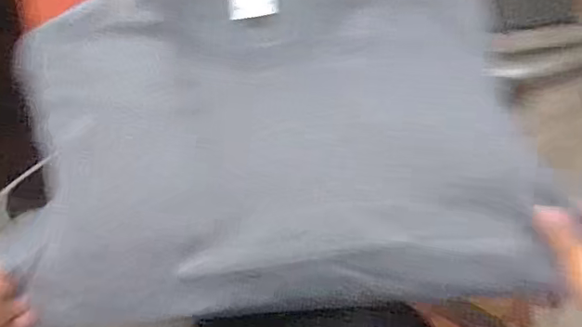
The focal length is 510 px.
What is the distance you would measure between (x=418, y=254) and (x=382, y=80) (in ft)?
0.534

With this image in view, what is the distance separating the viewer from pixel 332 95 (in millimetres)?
473

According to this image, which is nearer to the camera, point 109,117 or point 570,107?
point 109,117

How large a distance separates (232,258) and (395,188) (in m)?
0.164

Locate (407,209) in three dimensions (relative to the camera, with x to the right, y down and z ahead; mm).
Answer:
(108, 42, 480)

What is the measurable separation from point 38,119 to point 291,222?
248mm

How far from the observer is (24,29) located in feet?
1.447

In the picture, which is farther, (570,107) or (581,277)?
(570,107)

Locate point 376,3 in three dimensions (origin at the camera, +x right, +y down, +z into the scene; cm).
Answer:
(7.7, -14.5, 46.1)

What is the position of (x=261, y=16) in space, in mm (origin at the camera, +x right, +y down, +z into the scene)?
(-27, -132, 453)

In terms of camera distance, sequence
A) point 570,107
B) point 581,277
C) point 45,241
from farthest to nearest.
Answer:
point 570,107
point 45,241
point 581,277

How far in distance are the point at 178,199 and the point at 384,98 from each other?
20.9cm

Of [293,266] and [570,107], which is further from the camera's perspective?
[570,107]

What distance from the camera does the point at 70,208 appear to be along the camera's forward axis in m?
0.466

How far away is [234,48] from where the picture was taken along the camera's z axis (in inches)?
17.83

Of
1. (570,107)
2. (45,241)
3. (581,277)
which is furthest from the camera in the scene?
(570,107)

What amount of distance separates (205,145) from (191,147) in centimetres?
1.2

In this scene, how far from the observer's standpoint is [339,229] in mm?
484

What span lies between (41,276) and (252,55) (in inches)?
11.00

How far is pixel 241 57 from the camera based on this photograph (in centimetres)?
45.4

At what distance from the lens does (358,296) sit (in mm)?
488

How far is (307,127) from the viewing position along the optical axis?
1.562 feet

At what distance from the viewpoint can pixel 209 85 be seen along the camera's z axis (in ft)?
1.488
